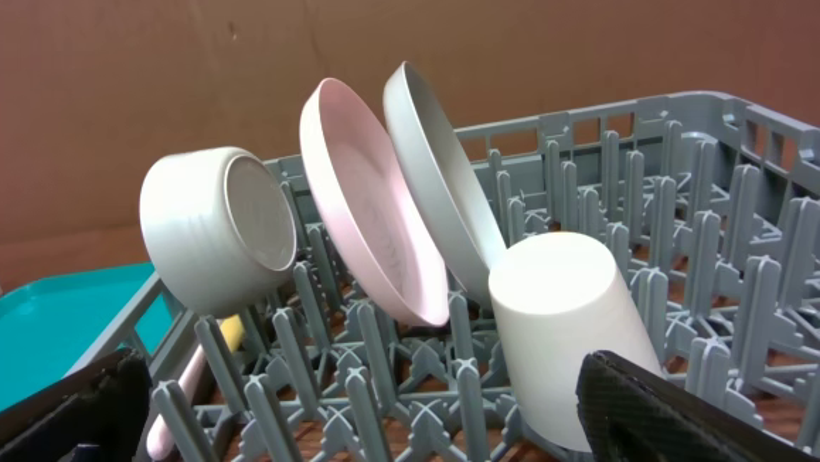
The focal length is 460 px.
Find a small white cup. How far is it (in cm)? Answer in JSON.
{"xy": [562, 305], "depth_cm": 19.0}
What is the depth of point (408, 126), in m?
0.25
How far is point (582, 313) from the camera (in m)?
0.19
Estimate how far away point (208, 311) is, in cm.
27.7
